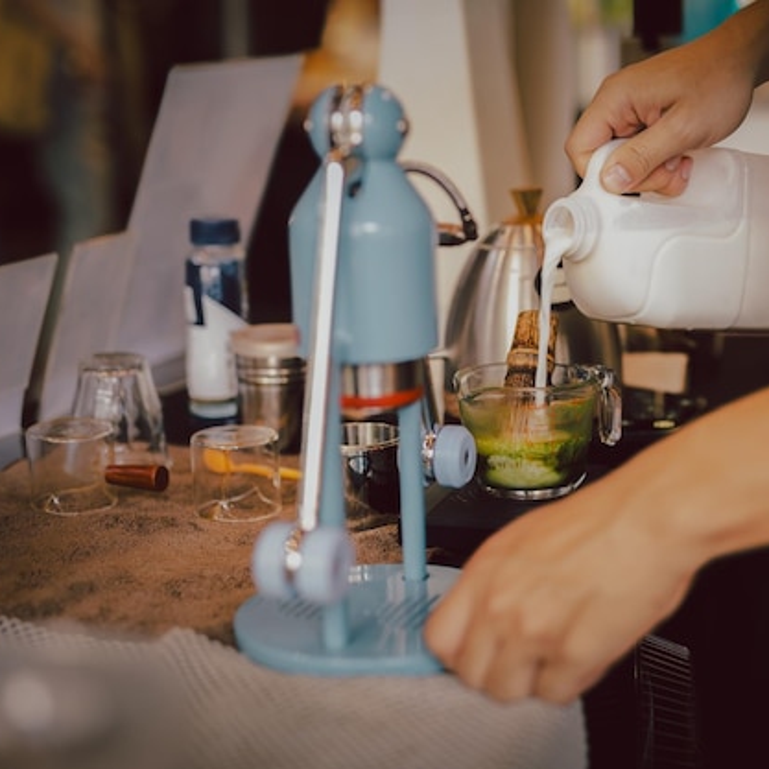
* **depth reading for the white paper sheet at pixel 200,181:** 1.6 m.
* **deeper object, the gooseneck kettle at pixel 513,294 vs point 321,568:** The gooseneck kettle at pixel 513,294.
* **nearer to lens (point 174,196 / point 541,423):** Point 541,423.
* **measured depth of the white plastic milk jug at pixel 712,244:** 1.2 m.
* **the bamboo whisk at pixel 526,375 distance from viewpoint:** 1.2 m.
* **point 351,56 camera depth:** 1.8 m.
* **distance between the bamboo whisk at pixel 526,375 and the white paper sheet at pixel 200,181:** 0.5 m.
* **point 351,56 to the gooseneck kettle at pixel 513,294 straight line:** 0.6 m.
